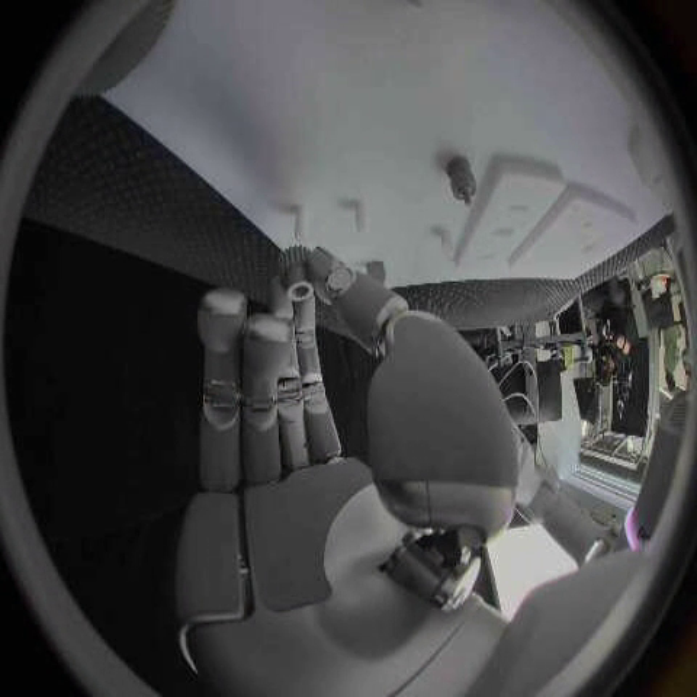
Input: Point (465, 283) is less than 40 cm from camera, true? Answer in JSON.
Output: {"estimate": true}
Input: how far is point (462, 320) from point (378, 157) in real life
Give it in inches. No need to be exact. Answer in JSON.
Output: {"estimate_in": 18}
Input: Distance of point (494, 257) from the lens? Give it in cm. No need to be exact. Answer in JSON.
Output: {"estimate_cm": 16}
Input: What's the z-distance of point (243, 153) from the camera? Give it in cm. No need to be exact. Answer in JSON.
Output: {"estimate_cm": 7}
